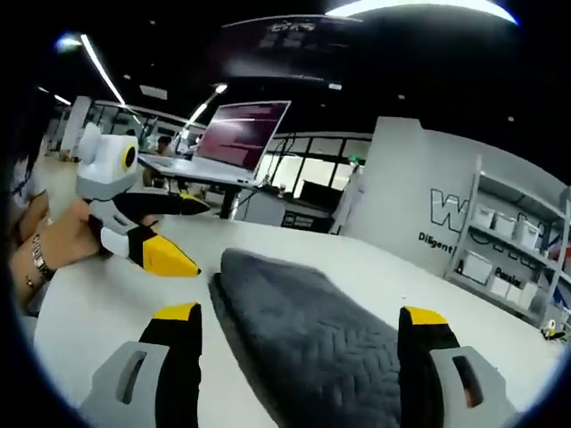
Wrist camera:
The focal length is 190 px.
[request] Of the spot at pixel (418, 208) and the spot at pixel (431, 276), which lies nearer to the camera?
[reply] the spot at pixel (431, 276)
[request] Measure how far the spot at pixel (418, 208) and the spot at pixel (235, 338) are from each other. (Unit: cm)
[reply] about 272 centimeters
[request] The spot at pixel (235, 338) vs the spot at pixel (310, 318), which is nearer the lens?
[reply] the spot at pixel (235, 338)
